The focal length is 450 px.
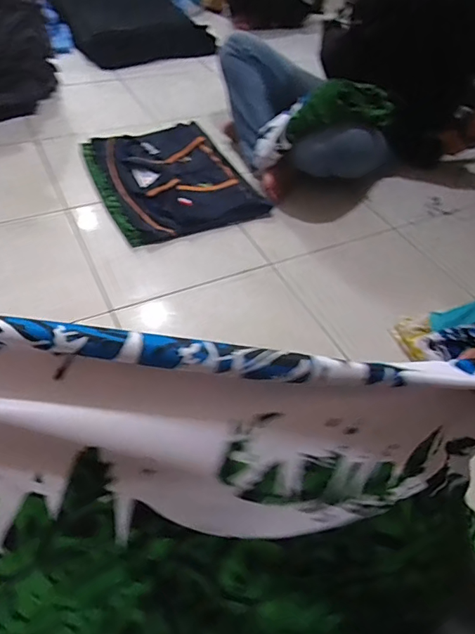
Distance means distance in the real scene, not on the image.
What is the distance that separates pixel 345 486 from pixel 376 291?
0.814 meters

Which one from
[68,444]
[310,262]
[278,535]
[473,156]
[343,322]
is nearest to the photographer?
[68,444]

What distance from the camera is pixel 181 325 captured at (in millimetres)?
974

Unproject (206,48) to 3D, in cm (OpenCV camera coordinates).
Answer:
(-13.1, -112.2, 188.2)

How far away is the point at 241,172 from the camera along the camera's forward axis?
1377 millimetres

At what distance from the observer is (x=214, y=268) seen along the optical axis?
44.57 inches

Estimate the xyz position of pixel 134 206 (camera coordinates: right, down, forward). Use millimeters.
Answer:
(-271, -291, 1186)

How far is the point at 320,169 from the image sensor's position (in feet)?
3.775

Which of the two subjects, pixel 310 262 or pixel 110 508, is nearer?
pixel 110 508

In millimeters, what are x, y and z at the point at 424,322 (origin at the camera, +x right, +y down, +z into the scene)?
(382, 12, 919)

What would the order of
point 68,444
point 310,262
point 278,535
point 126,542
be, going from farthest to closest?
point 310,262 > point 278,535 > point 126,542 > point 68,444

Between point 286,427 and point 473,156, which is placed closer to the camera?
point 286,427

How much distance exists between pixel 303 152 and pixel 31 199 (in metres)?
0.729

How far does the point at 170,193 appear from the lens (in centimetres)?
123.7

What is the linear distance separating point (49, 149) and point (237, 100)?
1.908ft

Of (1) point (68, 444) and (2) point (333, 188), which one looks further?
(2) point (333, 188)

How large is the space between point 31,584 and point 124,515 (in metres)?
0.064

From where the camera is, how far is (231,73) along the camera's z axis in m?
1.324

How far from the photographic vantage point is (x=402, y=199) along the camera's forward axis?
1342 mm

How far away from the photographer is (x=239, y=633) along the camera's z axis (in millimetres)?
335

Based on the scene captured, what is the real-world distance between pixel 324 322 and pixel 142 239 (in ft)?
1.571

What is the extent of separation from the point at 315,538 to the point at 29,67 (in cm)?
160.0

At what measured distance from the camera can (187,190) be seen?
1.238m
